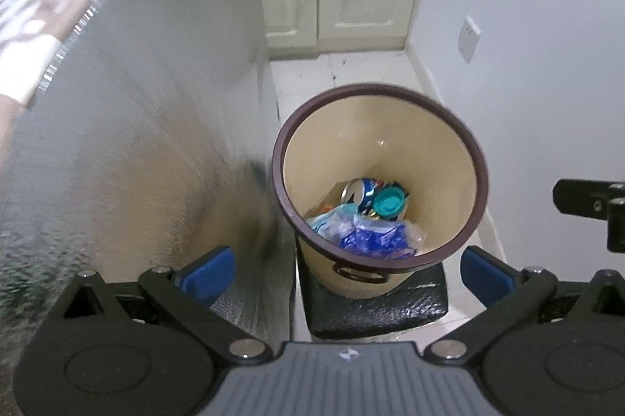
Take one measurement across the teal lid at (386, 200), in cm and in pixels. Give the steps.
Actual span ≈ 4.9 cm
Edges: (374, 196), (402, 207)
Apparent span = √((402 − 374)² + (207 − 196)²) = 30 px
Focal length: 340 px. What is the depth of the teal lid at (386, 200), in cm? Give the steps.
Depth = focal length × actual span / apparent span = 340 × 4.9 / 30 = 55.5 cm
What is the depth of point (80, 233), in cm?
10.3
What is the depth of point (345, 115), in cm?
46.7
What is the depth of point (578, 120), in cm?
51.0
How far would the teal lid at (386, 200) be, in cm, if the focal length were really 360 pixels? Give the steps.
Depth = focal length × actual span / apparent span = 360 × 4.9 / 30 = 58.8 cm
